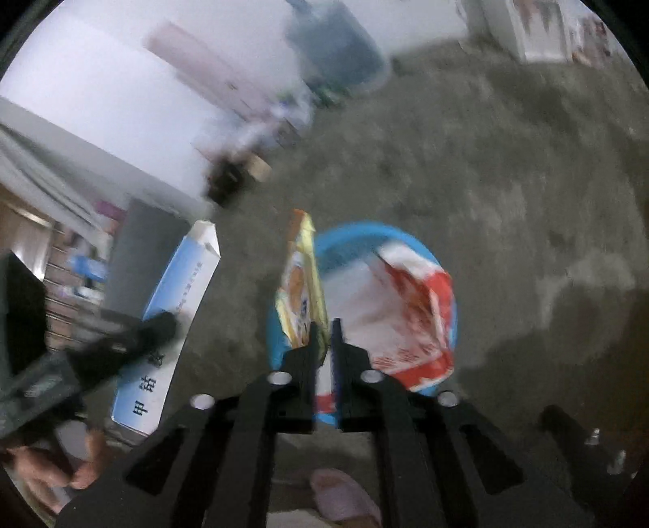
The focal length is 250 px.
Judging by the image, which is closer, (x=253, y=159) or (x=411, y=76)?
(x=411, y=76)

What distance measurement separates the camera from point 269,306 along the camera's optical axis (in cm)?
68.5

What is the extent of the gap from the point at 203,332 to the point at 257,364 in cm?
35.5

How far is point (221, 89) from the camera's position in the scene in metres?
0.85

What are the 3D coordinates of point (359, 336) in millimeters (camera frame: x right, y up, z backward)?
(43, -79, -283)

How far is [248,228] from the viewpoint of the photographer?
879mm

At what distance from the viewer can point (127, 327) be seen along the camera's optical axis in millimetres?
99

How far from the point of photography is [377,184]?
0.59m

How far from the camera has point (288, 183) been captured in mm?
815

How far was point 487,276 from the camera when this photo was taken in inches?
15.01

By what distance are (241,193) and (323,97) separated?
0.53 m

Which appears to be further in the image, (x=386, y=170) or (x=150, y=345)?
(x=386, y=170)

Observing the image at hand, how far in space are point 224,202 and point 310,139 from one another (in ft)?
1.60

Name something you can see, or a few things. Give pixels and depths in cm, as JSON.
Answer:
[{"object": "snack wrapper", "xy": [302, 284], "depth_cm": 15.3}, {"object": "blue basin", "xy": [406, 236], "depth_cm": 27.4}]

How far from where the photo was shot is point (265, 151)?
0.95 metres

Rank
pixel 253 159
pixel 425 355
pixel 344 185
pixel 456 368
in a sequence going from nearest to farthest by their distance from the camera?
pixel 425 355
pixel 456 368
pixel 344 185
pixel 253 159

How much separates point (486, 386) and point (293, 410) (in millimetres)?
421

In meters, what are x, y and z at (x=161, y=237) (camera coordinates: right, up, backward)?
(-0.786, 0.151, -1.034)
